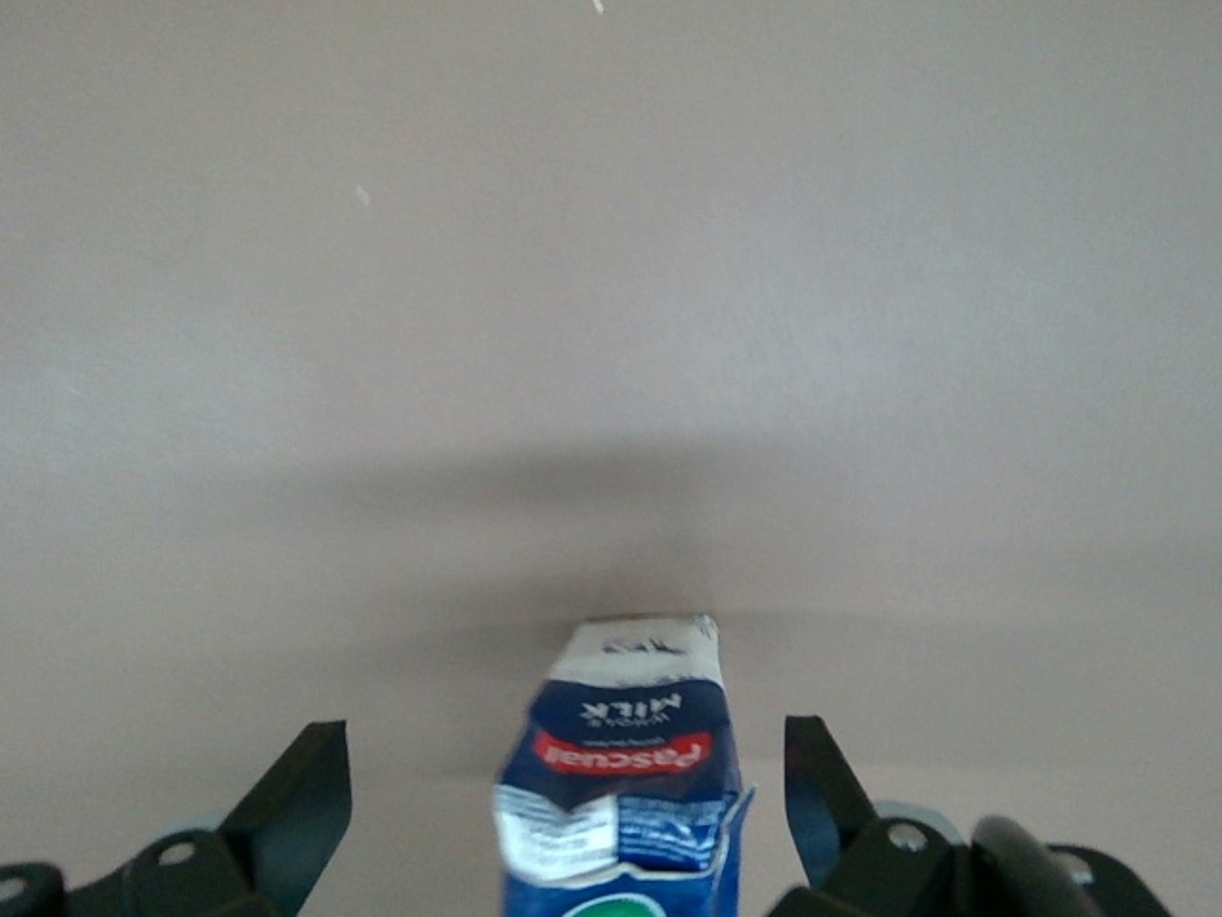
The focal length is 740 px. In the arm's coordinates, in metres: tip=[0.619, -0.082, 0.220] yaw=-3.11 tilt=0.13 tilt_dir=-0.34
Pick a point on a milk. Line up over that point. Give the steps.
Milk: at (625, 774)
Spot straight below the gripper: (644, 545)
Offset right in the picture ~ 0.007 m (as if seen from straight overhead; perspective puts the point's pixel left of the landing spot)
Offset up in the picture ~ -0.033 m
Picture right, in the arm's axes = (cos(yaw), sin(yaw)) = (cos(-3.11), sin(-3.11)) = (-1.000, -0.032)
Picture up, in the arm's axes = (-sin(yaw), cos(yaw)) = (0.032, -1.000)
Move = offset right * picture right + offset up * picture up = 0.007 * (-1.000, -0.032) + (-0.033) * (0.032, -1.000) = (-0.008, 0.033) m
Target = tip + move = (0.619, -0.082) + (-0.008, 0.033) = (0.611, -0.049) m
Length of the move = sqrt((-0.008)**2 + 0.033**2) = 0.034 m
Lined up to begin with (within 0.02 m)? 0.034 >= 0.02, so no
